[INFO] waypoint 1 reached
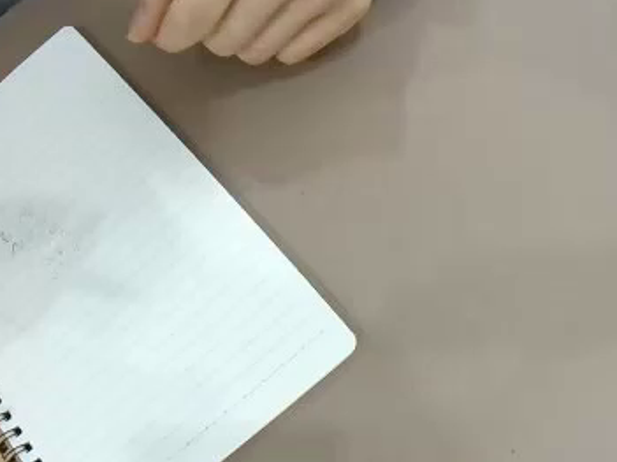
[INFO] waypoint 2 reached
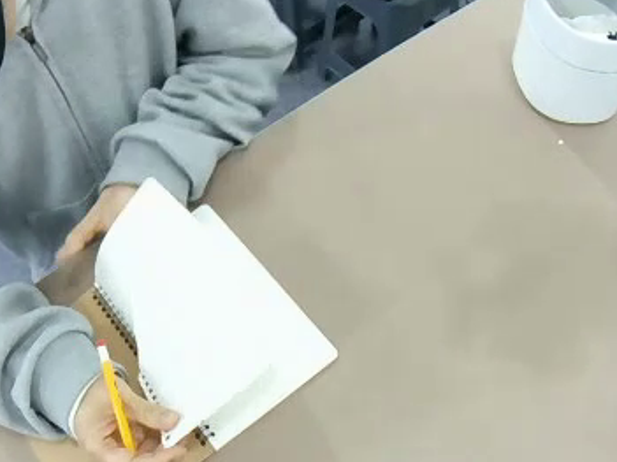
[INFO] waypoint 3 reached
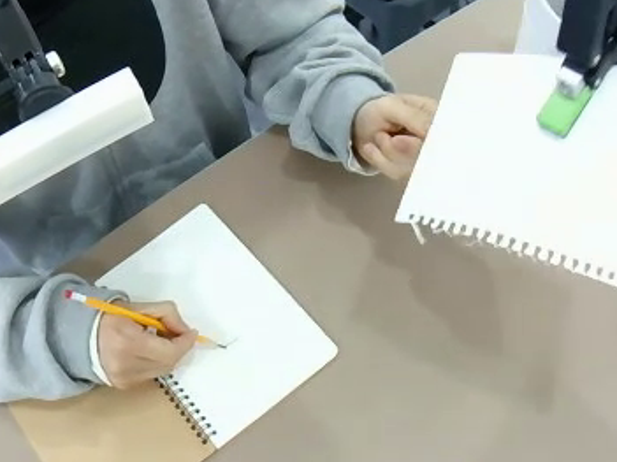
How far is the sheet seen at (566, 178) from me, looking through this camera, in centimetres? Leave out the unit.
38.4
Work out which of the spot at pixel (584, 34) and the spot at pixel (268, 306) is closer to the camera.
spot at pixel (584, 34)
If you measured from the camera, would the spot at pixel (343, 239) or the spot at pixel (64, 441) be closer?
spot at pixel (64, 441)
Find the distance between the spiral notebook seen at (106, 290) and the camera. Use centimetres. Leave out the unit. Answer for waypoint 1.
25.3
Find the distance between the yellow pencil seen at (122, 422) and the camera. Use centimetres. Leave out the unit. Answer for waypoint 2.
47.5
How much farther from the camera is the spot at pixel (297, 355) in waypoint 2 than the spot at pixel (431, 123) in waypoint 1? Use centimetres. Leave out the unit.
30.0
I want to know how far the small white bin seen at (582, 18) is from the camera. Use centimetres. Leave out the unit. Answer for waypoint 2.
65.8
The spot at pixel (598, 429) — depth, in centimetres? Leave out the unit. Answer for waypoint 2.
52.8
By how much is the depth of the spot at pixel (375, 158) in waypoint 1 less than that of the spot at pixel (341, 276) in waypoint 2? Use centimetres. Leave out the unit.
34.0
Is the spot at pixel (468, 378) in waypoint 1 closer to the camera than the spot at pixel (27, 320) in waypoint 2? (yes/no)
Yes.
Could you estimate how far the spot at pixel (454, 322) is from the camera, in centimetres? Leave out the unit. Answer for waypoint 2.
58.0
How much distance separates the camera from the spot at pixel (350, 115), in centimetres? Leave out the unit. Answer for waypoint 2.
69.3
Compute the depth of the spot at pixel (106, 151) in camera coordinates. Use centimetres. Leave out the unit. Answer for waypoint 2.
64.3
